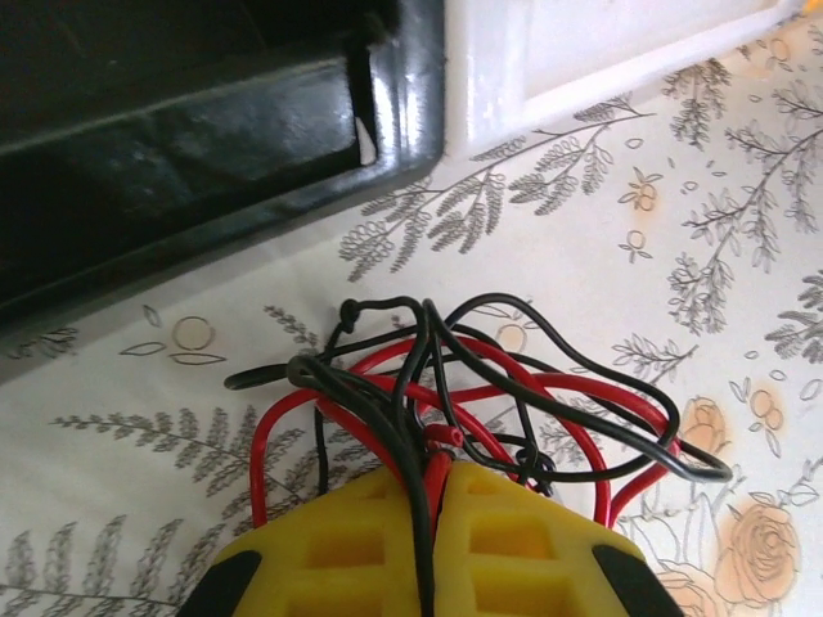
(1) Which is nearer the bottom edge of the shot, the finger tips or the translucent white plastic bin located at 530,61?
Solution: the finger tips
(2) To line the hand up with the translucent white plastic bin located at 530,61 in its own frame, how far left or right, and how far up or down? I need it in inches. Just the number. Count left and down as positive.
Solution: (-0.7, -2.9)
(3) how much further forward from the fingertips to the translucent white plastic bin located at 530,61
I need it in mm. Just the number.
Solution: 28
